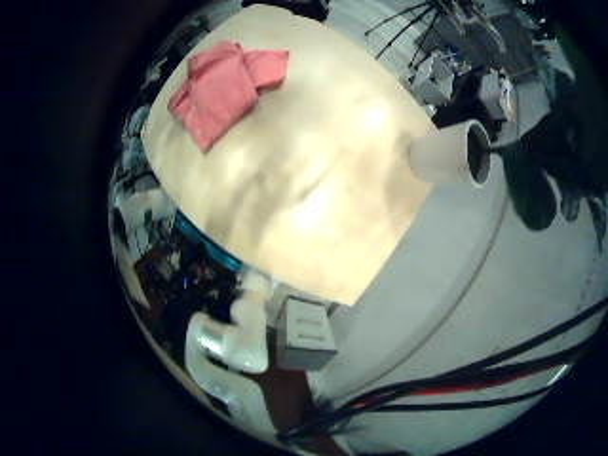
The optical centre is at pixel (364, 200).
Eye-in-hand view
Estimate the camera's range to the spot at pixel <358, 137>.
Answer: ~393 mm.
Find the depth of the spot at pixel <278, 185>.
Answer: ~333 mm.
Quick check: how far is the spot at pixel <301, 116> from the spot at pixel <304, 101>?
Answer: ~47 mm.
Tell me which of the spot at pixel <310, 240> and the spot at pixel <436, 274> is more distant from the lens.
Answer: The spot at pixel <436, 274>.
Find the distance between the spot at pixel <304, 101> and the camera.
Answer: ~320 mm.
